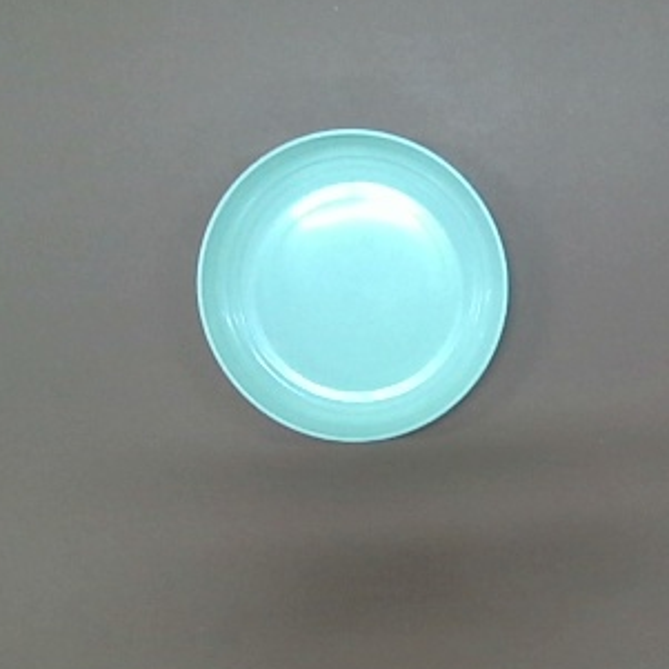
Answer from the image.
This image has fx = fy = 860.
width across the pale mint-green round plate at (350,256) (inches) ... 7.8
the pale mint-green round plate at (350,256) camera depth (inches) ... 22.3
